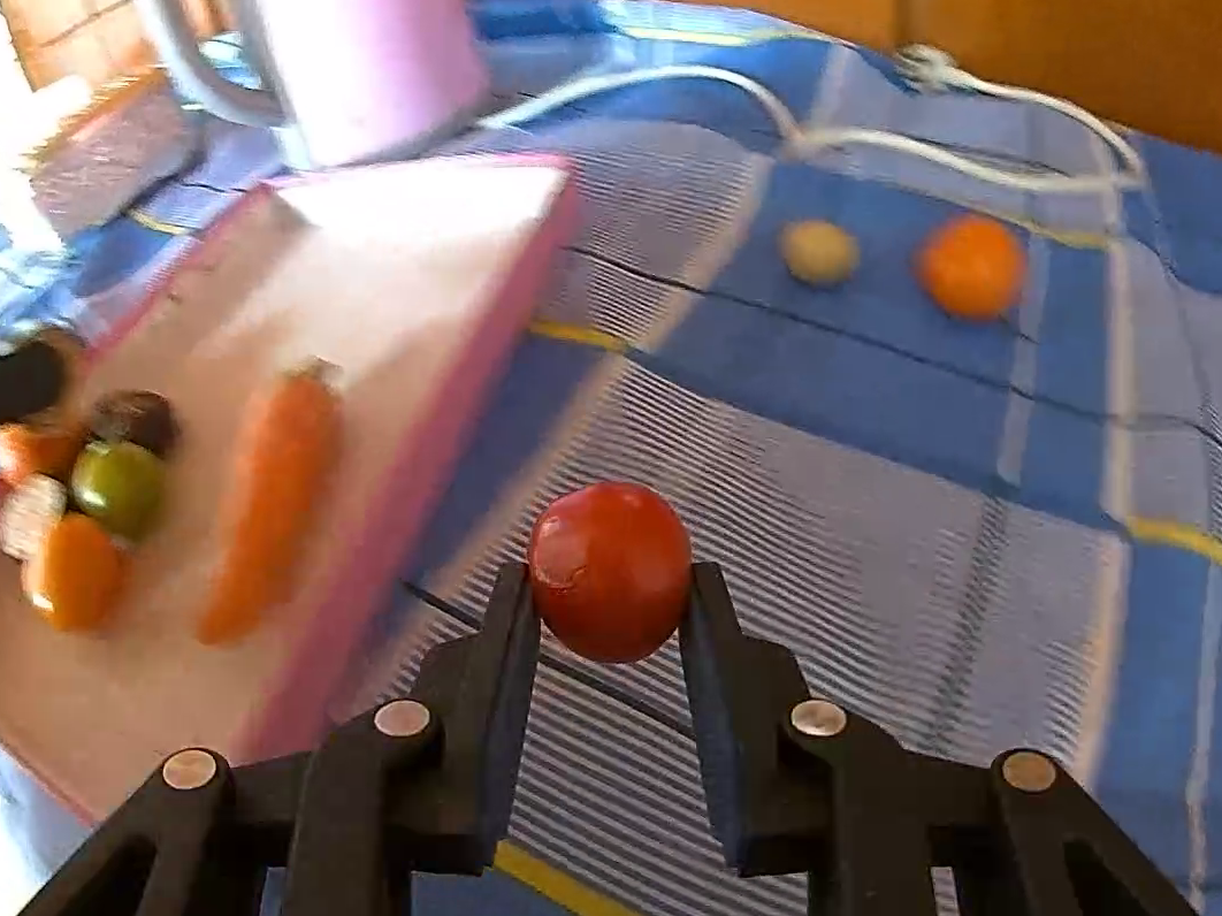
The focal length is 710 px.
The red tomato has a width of twenty-seven millimetres.
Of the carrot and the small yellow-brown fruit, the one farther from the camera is the small yellow-brown fruit.
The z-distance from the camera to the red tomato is one hundred eight millimetres.
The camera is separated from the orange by two hundred thirty-four millimetres.
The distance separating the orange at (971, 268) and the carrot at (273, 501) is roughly two hundred forty-eight millimetres.
